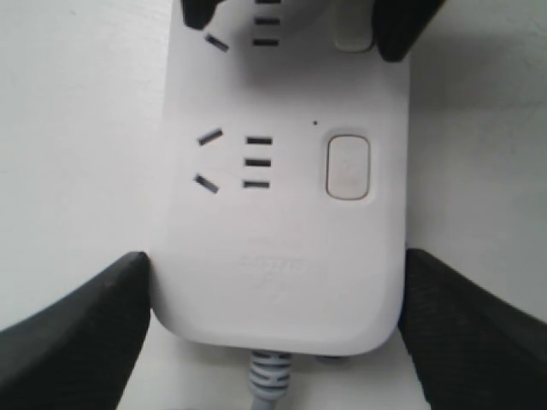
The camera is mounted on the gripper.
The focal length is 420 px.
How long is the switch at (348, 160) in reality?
~18 mm
